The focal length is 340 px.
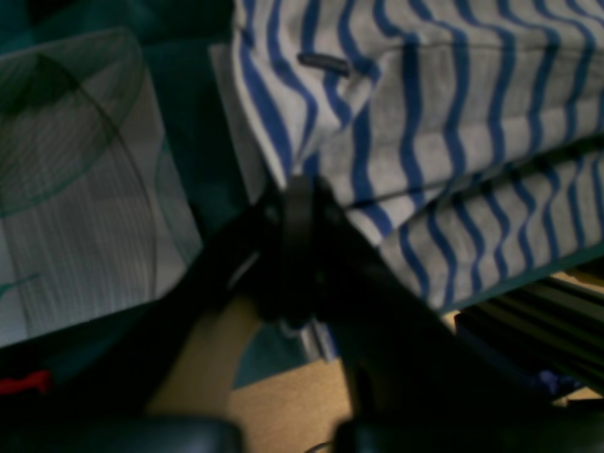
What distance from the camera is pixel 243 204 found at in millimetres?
170

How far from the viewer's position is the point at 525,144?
0.185m

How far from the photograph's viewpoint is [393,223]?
174 millimetres

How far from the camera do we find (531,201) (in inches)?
7.82

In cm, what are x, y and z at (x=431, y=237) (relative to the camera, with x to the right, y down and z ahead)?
(7.2, 0.6, 19.0)

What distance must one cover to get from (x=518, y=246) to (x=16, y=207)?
0.259m

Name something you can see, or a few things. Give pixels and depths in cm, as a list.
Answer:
- T-shirt (455, 126): 17.6 cm

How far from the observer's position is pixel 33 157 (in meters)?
0.144

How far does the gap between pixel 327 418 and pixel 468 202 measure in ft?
3.623

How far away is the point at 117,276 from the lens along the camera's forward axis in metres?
0.160

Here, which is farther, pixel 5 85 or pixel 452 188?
pixel 452 188

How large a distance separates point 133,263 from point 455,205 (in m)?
0.171

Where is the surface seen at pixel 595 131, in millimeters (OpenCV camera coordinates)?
(168, -54, 197)

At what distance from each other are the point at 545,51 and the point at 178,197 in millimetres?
199

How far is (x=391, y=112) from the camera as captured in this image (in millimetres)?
164

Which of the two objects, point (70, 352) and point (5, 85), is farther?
point (70, 352)

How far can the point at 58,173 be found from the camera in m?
0.147

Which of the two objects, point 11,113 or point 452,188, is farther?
point 452,188
